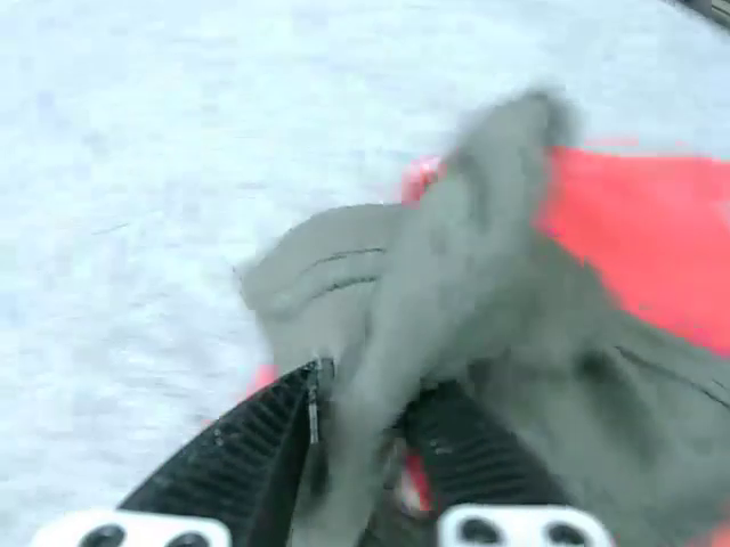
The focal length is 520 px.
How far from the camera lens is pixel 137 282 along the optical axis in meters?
0.241

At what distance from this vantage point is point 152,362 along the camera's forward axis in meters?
0.239

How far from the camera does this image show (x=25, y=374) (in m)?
0.236

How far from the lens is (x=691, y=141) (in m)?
0.260

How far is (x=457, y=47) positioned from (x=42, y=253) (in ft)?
0.720

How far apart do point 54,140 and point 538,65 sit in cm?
23.5

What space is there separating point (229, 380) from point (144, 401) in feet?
0.128

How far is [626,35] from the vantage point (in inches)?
10.30

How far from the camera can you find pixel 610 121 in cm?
25.9

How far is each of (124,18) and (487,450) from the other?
0.254 m

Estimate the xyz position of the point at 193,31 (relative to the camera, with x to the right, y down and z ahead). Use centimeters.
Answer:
(-7.6, -11.4, 24.9)

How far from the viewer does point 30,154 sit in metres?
0.241

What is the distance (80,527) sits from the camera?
0.072 m

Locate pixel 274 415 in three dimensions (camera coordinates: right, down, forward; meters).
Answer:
(-0.016, 0.030, 0.109)

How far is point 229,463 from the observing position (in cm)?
9.2

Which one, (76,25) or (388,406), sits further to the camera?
(76,25)

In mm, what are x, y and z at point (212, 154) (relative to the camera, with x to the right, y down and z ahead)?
(-67, -55, 247)

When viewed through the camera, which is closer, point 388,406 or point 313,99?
point 388,406

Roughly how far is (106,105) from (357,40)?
12.3 centimetres

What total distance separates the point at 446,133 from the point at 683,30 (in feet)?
0.425

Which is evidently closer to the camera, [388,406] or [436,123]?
[388,406]
